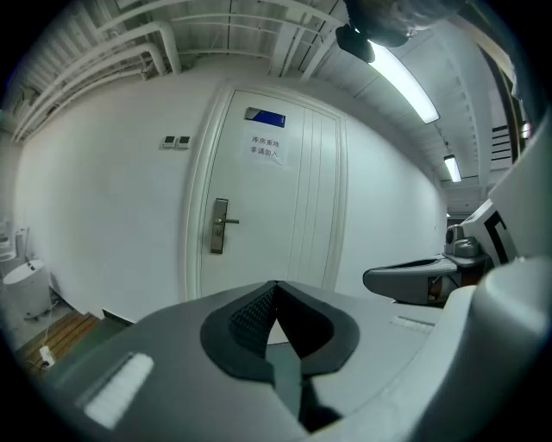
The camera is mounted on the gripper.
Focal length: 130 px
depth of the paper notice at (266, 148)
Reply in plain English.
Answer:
Somewhere near 79.9 cm.
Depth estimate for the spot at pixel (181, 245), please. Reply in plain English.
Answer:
Roughly 66.3 cm from the viewpoint.
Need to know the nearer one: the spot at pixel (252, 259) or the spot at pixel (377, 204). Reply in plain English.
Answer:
The spot at pixel (252, 259) is in front.
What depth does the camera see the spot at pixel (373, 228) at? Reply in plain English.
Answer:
103.8 cm from the camera.
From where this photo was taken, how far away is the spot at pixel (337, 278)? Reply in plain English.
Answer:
93.5 cm from the camera.
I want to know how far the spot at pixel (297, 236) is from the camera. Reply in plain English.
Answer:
Approximately 86.1 cm.
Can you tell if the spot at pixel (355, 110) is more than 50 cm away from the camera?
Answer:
Yep
